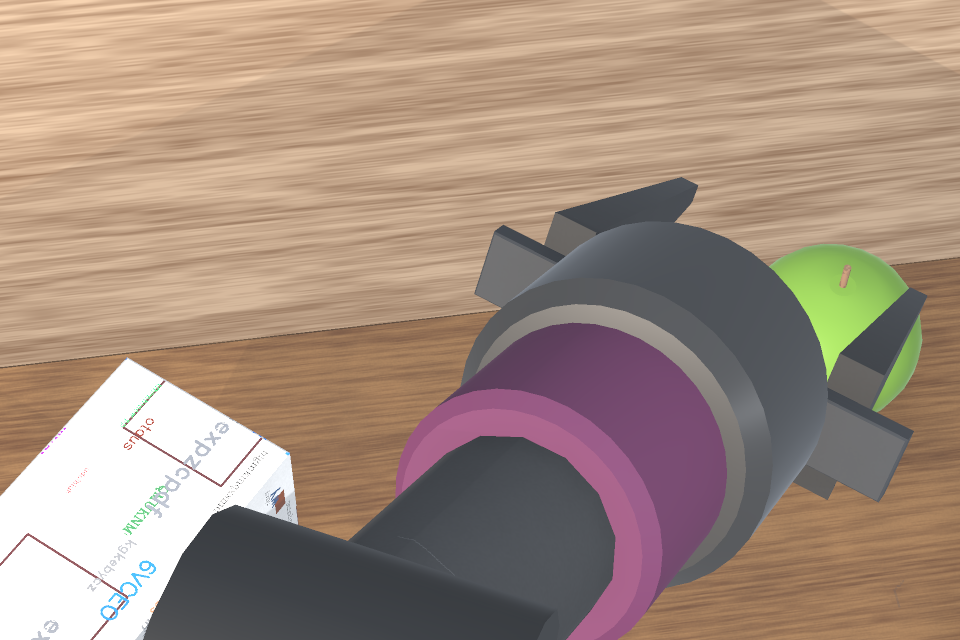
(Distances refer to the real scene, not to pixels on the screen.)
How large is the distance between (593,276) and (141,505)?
23.2 cm

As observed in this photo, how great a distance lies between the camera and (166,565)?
0.602m

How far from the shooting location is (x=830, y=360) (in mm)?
682

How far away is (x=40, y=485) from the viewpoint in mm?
617

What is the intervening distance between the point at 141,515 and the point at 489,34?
335 millimetres

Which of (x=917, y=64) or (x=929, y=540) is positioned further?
(x=917, y=64)

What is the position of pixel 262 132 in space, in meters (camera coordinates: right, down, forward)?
(-0.097, -0.084, 0.901)

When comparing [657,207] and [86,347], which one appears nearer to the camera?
[657,207]

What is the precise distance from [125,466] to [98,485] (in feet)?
0.033

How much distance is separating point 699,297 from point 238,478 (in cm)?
23.2

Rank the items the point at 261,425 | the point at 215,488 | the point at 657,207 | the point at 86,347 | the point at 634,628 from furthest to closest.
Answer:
the point at 86,347
the point at 261,425
the point at 634,628
the point at 215,488
the point at 657,207

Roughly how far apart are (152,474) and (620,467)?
10.43 inches

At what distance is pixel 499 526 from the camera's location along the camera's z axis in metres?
0.367

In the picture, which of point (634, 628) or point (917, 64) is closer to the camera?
point (634, 628)

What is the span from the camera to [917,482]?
71.2cm

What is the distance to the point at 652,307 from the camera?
1.389 feet

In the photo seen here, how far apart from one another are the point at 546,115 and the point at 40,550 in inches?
15.41

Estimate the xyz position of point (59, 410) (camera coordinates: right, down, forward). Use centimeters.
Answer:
(-15.1, 3.3, 72.5)

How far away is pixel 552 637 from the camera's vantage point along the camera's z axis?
35.0 centimetres

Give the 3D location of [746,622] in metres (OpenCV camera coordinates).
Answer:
(0.090, 0.102, 0.680)

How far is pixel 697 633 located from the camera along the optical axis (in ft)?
2.223

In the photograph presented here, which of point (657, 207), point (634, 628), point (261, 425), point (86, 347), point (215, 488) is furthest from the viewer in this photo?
point (86, 347)

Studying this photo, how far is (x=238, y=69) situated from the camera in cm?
86.5
